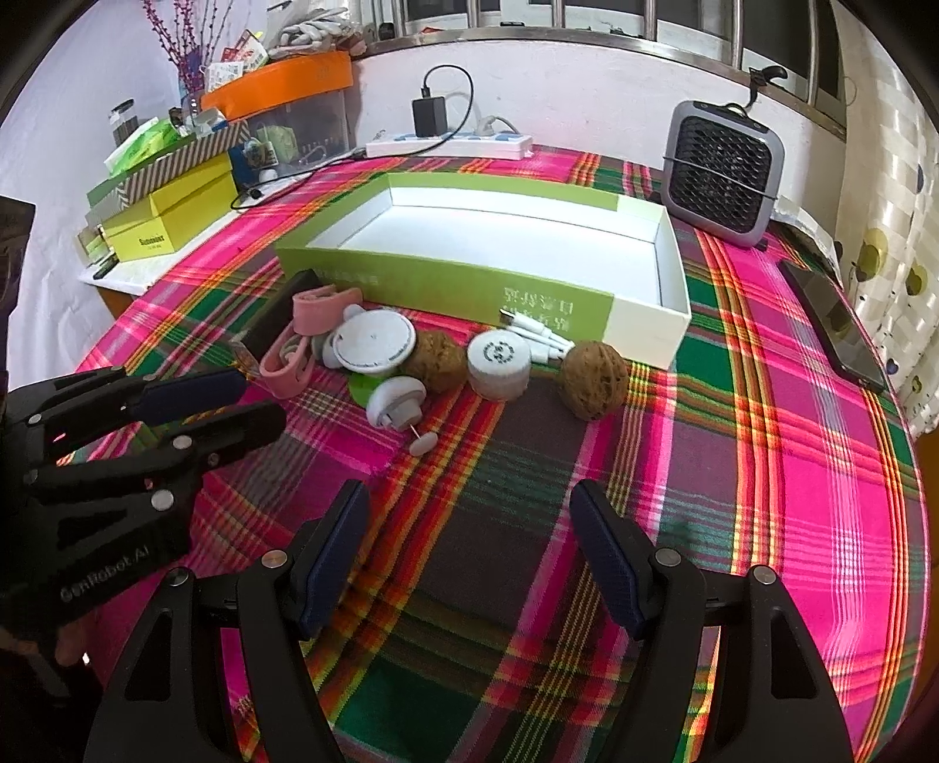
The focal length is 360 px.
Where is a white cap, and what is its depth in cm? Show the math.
Position in the image: (499, 358)
Opposite edges: (499, 330), (499, 401)
Span in pixels = 401 - 330 = 71 px
True span ~ 3.1 cm
Distance = focal length * true span / span in pixels = 360 * 3.1 / 71 = 15.7 cm
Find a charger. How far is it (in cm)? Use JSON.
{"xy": [429, 117], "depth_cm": 41.9}
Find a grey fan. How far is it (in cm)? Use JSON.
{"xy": [725, 174], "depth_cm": 22.1}
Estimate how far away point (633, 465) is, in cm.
13.4
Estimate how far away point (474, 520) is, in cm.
12.5
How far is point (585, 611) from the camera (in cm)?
10.1
